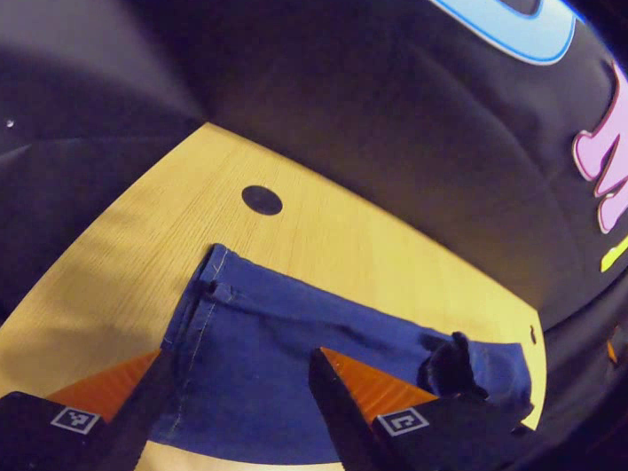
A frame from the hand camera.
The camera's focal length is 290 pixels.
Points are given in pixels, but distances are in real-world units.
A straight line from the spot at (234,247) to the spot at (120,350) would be 16 cm long.
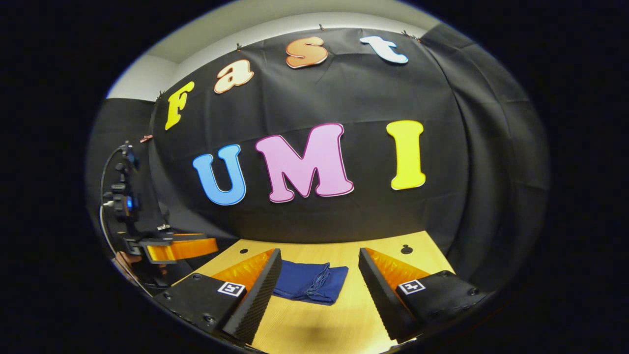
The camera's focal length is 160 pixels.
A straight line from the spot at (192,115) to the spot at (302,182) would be 73 cm long.
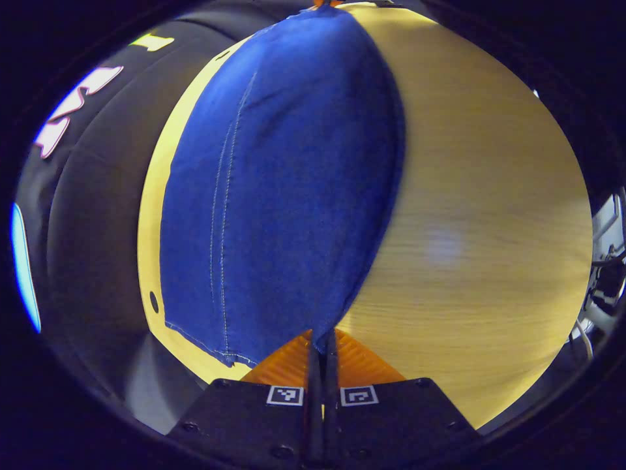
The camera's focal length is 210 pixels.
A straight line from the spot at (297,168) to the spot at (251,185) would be 5 cm long.
